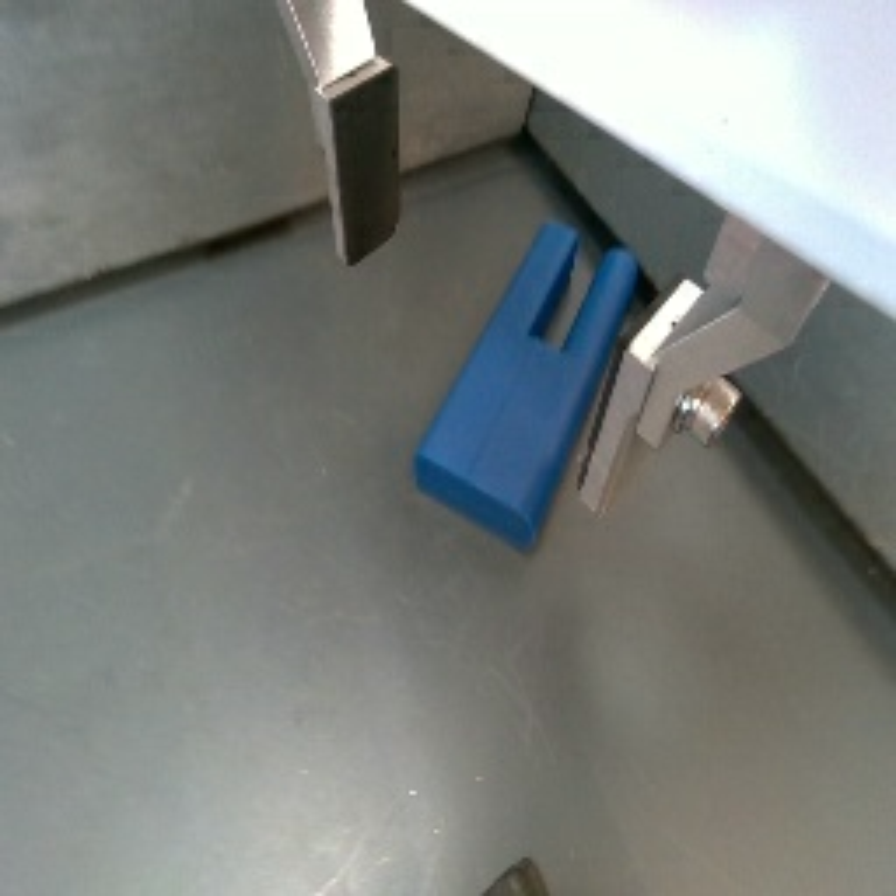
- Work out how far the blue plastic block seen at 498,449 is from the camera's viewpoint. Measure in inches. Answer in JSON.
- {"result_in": 6.4}
